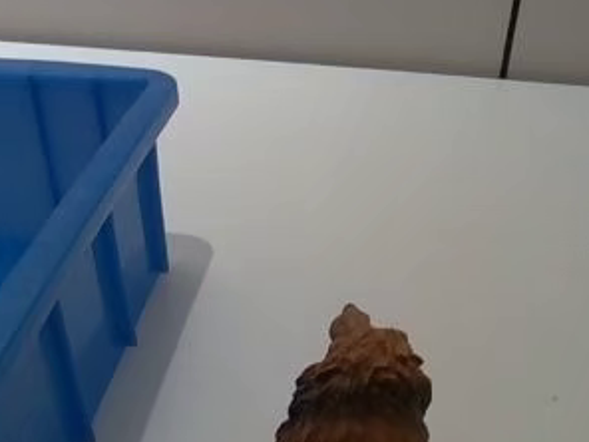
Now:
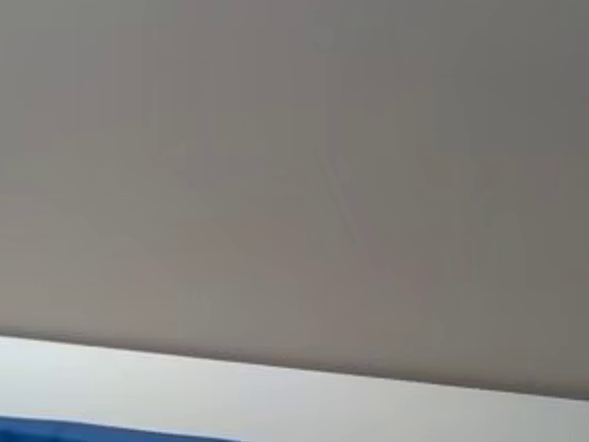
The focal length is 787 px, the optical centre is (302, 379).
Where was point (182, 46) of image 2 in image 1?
out of view
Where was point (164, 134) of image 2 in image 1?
out of view
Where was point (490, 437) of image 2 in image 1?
[370, 110]
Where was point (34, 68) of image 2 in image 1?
out of view
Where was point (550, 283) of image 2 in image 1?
out of view
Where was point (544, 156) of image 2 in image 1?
out of view
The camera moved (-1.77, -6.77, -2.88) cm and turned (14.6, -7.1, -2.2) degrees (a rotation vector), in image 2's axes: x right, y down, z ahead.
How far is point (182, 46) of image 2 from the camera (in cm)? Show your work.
In image 1: out of view, so can't triangulate
Depth ≈ 48.2 cm
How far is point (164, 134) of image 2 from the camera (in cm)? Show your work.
In image 1: out of view, so can't triangulate
Depth ≈ 51.0 cm
